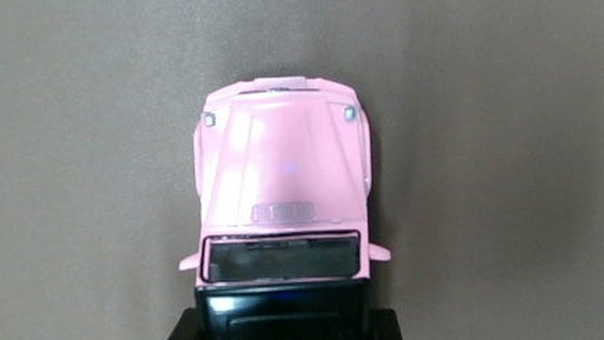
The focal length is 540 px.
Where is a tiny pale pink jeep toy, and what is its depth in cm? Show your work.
Pixel: (282, 141)
Edges: (274, 77), (285, 281)
Apparent size = sqrt((285 - 274)^2 + (281 - 77)^2) = 204 px
Physical size: about 5.8 cm
Depth = focal length * physical size / apparent size = 540 * 5.8 / 204 = 15.4 cm
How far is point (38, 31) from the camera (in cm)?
18.2
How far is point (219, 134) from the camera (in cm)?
15.1
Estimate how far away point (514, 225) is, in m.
0.186
